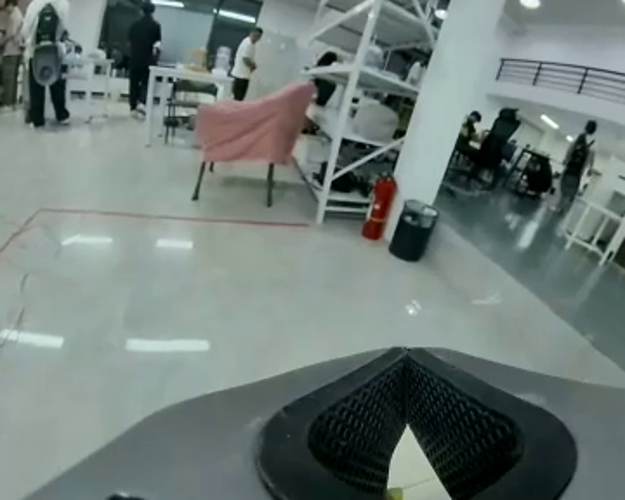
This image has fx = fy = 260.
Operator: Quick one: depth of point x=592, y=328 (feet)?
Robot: 2.1 ft
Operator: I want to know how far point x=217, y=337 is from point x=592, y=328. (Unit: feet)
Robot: 4.7 ft
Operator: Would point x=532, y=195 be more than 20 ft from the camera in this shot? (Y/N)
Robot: N
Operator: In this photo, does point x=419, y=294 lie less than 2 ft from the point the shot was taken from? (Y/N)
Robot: N
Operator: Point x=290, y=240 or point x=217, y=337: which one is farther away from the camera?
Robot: point x=290, y=240
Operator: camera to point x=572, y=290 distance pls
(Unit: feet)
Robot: 2.9 ft
